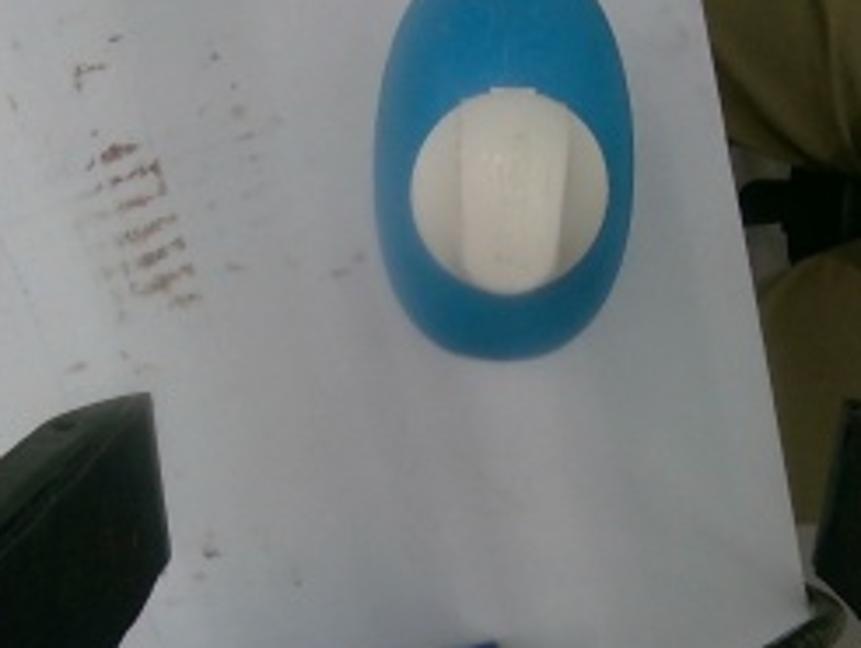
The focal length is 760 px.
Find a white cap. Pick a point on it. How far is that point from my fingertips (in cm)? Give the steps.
Where the fingertips would meet: at (482, 424), depth ≈ 11.2 cm
White cap: at (509, 169), depth ≈ 12.2 cm
Forward = object depth − fingertip depth = 12.2 − 11.2 = 1.0 cm
Right of the fingertips ≈ 0.5 cm
Down from the fingertips ≈ -4.0 cm
Total distance = √(forward² + right² + down²) = √(1.0² + 0.5² + (-4.0)²) = 4.2 cm
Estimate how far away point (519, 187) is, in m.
0.121
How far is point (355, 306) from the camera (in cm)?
33.2
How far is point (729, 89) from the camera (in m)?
0.444
